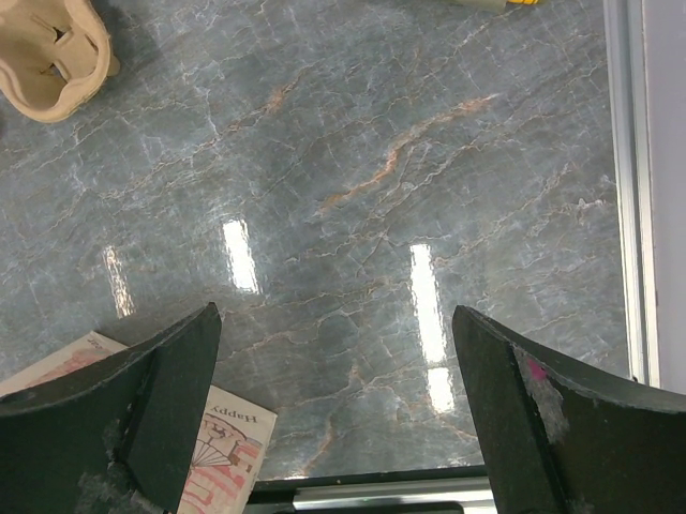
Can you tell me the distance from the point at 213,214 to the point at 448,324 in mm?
238

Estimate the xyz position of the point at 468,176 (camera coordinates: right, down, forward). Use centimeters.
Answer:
(10.8, -6.9, 35.3)

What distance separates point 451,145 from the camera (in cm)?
35.0

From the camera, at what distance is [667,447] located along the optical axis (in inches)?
2.09

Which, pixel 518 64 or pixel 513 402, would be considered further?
pixel 518 64

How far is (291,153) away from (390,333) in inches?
7.33

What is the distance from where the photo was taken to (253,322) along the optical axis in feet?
1.325

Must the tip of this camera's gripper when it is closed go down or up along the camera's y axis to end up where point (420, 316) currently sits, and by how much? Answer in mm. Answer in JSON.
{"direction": "down", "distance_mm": 32}

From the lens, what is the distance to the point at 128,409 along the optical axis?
0.281 feet

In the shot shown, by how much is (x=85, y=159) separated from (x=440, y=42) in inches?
13.31

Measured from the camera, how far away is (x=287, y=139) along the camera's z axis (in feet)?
1.204

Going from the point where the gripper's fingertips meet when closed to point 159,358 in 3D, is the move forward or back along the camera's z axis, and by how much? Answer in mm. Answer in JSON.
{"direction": "back", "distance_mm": 49}

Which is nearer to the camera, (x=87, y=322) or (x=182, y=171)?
(x=182, y=171)

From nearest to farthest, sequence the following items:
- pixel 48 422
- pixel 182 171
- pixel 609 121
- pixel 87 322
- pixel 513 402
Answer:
pixel 48 422 < pixel 513 402 < pixel 609 121 < pixel 182 171 < pixel 87 322

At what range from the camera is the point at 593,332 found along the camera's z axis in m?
0.365

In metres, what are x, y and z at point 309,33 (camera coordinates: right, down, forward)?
(-0.026, -0.188, 0.348)

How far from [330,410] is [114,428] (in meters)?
0.353

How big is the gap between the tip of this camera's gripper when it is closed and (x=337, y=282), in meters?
0.236

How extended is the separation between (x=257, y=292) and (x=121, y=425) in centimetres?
31.6

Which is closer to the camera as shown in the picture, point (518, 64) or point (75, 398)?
point (75, 398)

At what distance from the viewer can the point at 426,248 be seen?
0.369m

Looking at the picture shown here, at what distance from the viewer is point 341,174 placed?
0.367 m

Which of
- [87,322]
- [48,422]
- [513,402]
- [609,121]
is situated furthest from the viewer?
[87,322]

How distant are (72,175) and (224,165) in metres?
0.155

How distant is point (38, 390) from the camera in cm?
7.9

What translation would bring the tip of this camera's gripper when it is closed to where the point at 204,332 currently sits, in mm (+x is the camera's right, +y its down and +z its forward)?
(-41, 3, -17)

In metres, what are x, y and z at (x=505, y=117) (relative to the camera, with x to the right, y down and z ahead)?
(0.135, -0.115, 0.341)
